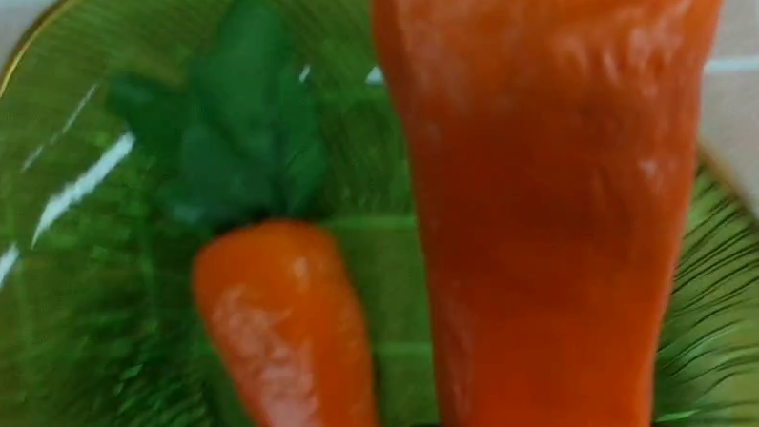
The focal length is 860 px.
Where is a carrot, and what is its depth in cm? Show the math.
Position in the image: (301, 343)
Opposite edges: (196, 310), (338, 251)
Span in pixels = sqrt((338 - 196)^2 + (310 - 251)^2) = 154 px
Actual span: about 4.1 cm
Depth = focal length * actual span / span in pixels = 860 * 4.1 / 154 = 22.9 cm
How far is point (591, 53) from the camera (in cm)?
7.4
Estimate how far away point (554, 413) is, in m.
0.089
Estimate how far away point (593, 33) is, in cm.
7.3
